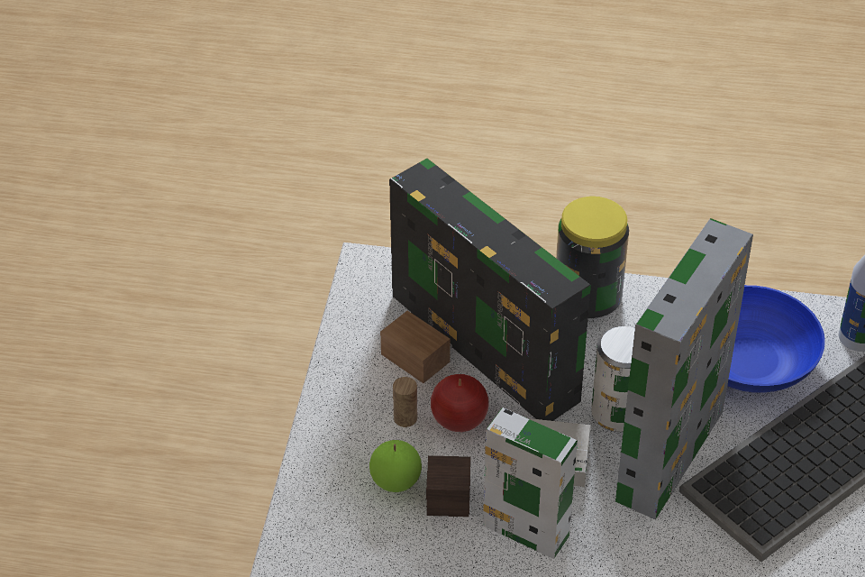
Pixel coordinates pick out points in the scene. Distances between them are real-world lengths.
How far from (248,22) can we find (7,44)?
0.51 m

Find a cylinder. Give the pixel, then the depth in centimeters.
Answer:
[405,401], 212.0 centimeters

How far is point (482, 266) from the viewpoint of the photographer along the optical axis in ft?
6.84

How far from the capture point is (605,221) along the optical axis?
7.223 ft

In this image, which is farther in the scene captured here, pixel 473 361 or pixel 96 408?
pixel 96 408

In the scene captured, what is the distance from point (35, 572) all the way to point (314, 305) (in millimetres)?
727

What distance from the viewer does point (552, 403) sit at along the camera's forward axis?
6.999 feet

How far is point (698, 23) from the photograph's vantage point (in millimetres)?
3878

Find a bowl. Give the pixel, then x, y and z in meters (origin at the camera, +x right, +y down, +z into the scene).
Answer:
(774,342), at (0.428, 0.067, 2.243)

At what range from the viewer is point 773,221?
3.44 metres

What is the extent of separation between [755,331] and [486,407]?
1.240 feet

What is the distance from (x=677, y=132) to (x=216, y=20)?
1034 millimetres

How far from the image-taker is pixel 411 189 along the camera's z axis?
84.58 inches

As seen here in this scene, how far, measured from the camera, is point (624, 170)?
354.4 cm

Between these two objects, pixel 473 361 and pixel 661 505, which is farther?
pixel 473 361

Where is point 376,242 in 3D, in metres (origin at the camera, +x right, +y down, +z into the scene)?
(-0.107, -0.088, 3.403)

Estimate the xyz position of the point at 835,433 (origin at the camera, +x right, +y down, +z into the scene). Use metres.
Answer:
(0.477, 0.171, 2.123)

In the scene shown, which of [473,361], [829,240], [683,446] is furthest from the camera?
[829,240]

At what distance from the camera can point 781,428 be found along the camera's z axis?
6.981ft
